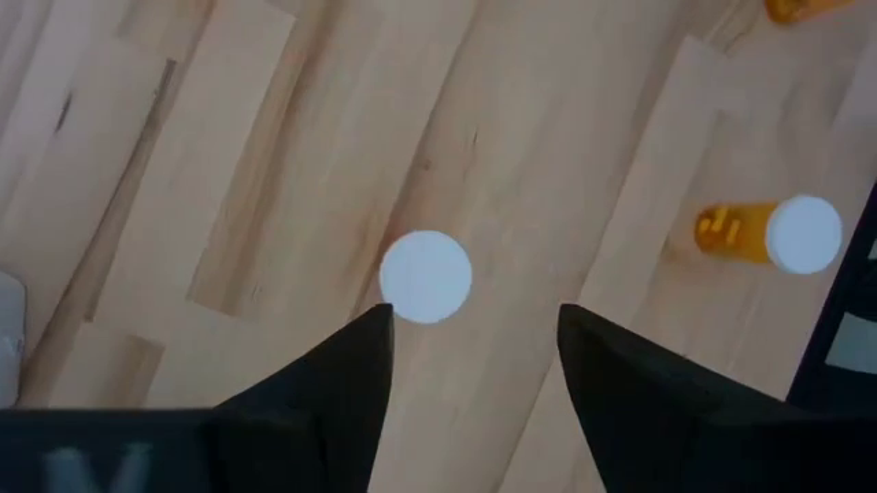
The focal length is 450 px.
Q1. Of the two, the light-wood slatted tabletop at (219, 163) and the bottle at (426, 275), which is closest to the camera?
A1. bottle

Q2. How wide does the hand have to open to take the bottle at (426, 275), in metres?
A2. 0.044

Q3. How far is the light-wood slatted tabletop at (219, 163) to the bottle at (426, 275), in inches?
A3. 5.5

